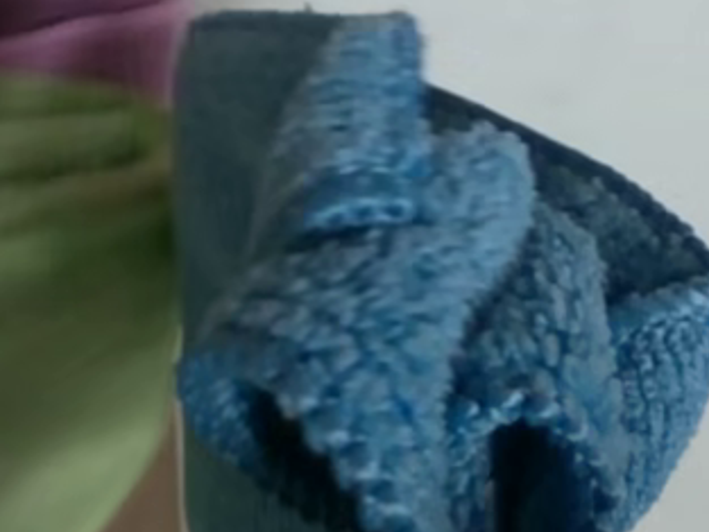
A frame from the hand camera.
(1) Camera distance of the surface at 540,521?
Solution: Depth: 2.8 in.
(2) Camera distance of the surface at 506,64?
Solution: Depth: 10.2 in.
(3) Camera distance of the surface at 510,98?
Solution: Depth: 10.3 in.
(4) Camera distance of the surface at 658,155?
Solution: Depth: 10.0 in.
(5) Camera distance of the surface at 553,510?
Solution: Depth: 2.7 in.
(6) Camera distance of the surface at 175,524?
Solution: Depth: 15.5 in.
